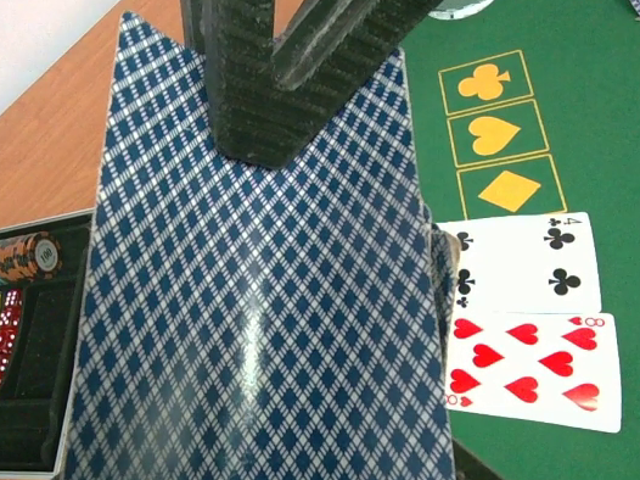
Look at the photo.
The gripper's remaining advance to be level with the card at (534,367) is 130 millimetres.
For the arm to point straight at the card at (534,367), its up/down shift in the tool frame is 77 millimetres down.
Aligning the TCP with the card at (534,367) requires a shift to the right.
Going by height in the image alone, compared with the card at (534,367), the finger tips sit lower.
